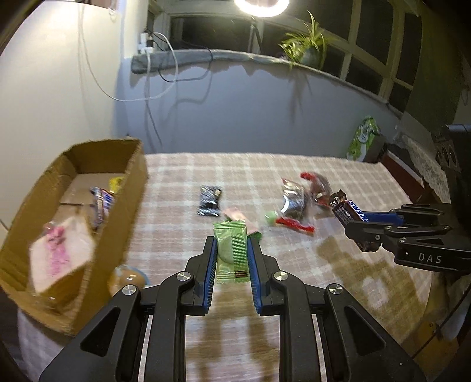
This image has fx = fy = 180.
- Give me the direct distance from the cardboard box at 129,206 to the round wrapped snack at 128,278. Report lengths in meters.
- 0.088 m
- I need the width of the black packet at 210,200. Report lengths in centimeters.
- 2.5 cm
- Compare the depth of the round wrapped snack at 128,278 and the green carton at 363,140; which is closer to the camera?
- the round wrapped snack
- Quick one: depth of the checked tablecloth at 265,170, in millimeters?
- 311 mm
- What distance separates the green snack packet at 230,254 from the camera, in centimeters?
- 11.9 cm
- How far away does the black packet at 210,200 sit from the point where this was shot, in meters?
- 0.237 m
